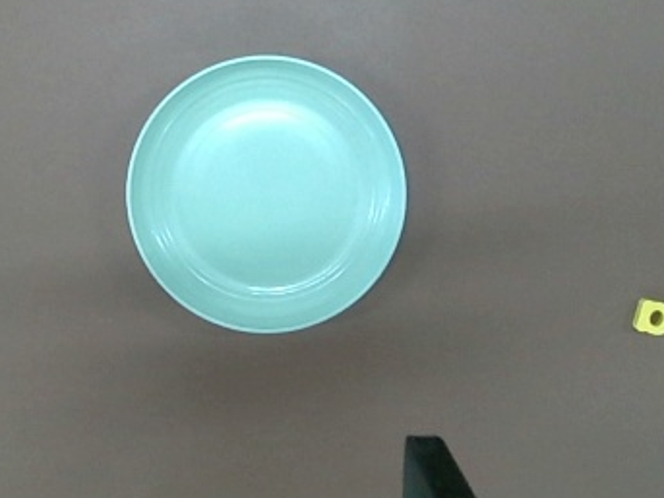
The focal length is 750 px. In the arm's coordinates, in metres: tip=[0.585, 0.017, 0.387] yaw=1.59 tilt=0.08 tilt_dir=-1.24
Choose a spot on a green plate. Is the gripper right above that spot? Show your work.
Green plate: pixel (268, 185)
Spot straight below the gripper: (259, 195)
Offset right in the picture ~ 0.007 m
Offset up in the picture ~ 0.007 m
Picture right, in the arm's axes = (cos(yaw), sin(yaw)) = (cos(1.59), sin(1.59)) = (-0.019, 1.000)
Picture up, in the arm's axes = (-sin(yaw), cos(yaw)) = (-1.000, -0.019)
Move = offset right * picture right + offset up * picture up = 0.007 * (-0.019, 1.000) + 0.007 * (-1.000, -0.019) = (-0.007, 0.007) m
Goal = tip + move = (0.585, 0.017) + (-0.007, 0.007) = (0.578, 0.024) m
Length of the move = sqrt((-0.007)**2 + 0.007**2) = 0.010 m
Lined up (within 0.02 m)? 0.010 < 0.02, so yes
